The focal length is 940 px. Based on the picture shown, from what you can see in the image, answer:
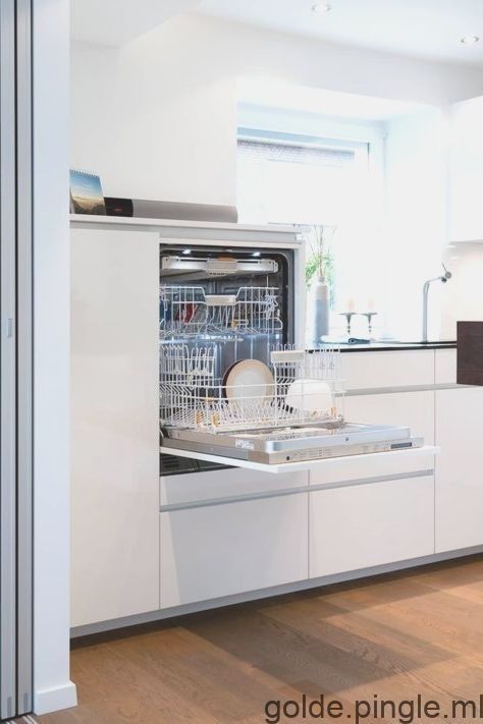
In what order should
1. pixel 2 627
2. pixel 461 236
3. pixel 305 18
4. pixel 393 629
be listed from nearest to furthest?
pixel 2 627
pixel 393 629
pixel 305 18
pixel 461 236

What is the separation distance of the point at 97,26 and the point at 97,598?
6.62 ft

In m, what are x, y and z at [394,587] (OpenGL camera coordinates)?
(0.62, -0.91, -3.79)

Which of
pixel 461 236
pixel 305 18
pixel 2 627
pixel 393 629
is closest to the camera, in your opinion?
pixel 2 627

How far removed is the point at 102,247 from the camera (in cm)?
303

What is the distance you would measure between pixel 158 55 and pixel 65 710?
2.53 metres

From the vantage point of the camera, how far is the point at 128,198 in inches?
149

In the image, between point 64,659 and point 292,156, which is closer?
point 64,659

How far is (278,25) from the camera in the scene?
4.03 meters

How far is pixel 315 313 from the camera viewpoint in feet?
14.7

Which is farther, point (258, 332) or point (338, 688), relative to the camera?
point (258, 332)

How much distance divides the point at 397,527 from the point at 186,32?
2.22 metres

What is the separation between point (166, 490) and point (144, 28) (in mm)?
1661

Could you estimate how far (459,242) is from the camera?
15.7ft

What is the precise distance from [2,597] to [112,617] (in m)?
0.58

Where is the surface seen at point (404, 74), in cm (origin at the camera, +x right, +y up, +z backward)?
(79, 140, -456)

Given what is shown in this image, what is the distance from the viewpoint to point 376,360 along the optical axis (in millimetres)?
3721

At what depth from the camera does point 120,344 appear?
121 inches

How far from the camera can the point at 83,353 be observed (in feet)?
9.84

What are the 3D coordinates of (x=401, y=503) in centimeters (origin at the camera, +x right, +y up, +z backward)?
(66, -58, -383)

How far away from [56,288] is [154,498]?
86 cm

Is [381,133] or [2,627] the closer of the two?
[2,627]

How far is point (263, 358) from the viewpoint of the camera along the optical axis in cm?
346
